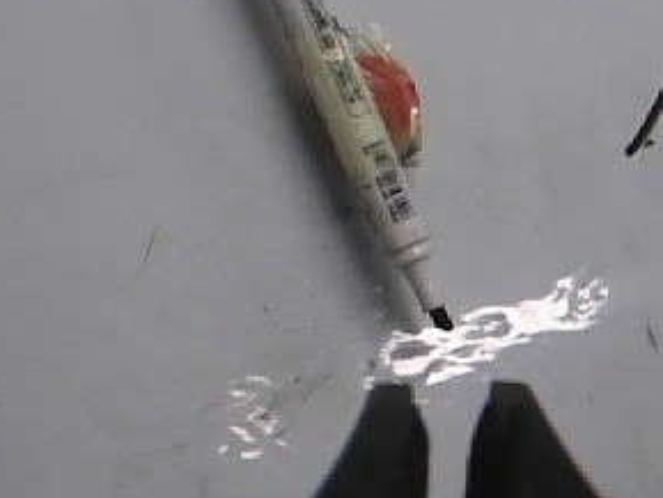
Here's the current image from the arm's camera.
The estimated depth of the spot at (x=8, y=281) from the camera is 30.5 centimeters.
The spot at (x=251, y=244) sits 31.8 centimeters from the camera.
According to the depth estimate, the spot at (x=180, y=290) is 31.3 centimeters from the camera.
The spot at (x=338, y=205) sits 32.3 centimeters from the camera.
